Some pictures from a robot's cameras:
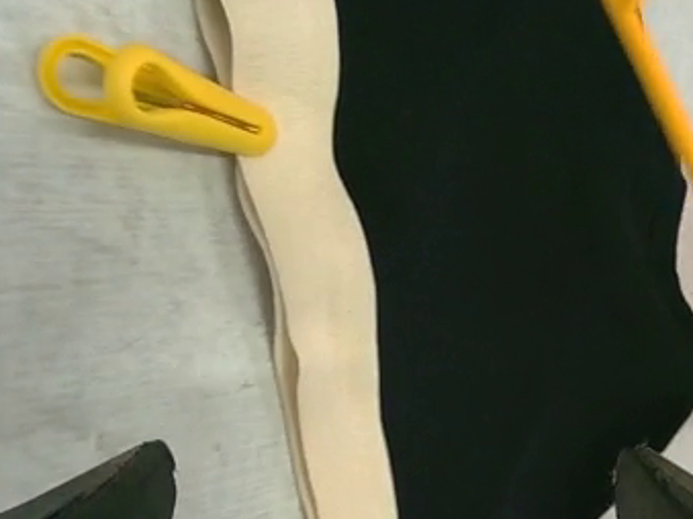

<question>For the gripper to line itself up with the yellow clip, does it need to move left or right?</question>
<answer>left</answer>
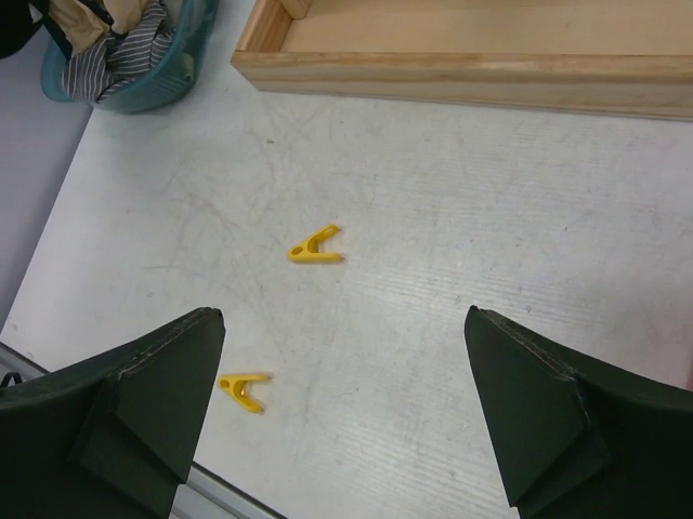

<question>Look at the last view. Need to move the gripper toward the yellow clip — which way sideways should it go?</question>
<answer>left</answer>
